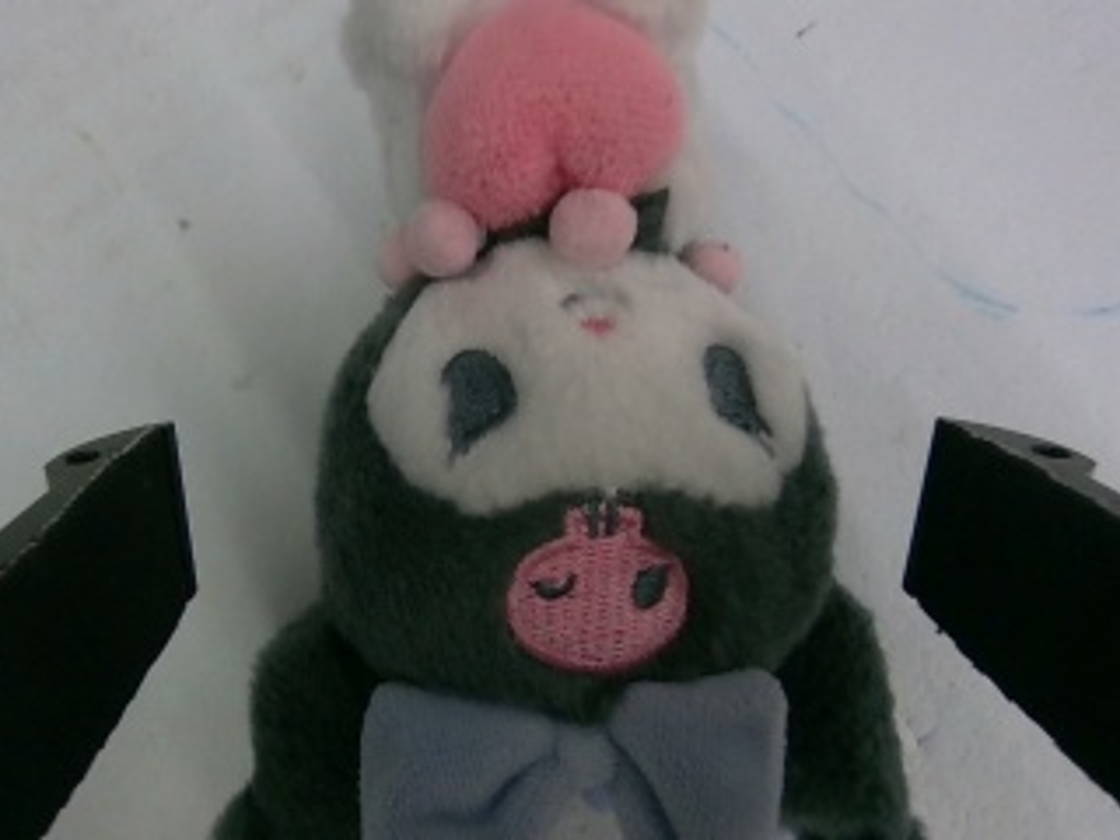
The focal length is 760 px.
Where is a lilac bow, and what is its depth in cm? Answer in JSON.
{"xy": [484, 771], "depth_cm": 8.0}
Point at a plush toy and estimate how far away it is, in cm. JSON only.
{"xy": [575, 663], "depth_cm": 8.0}
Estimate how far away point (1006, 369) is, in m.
0.128
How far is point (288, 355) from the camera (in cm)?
13.5
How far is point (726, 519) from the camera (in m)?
0.078
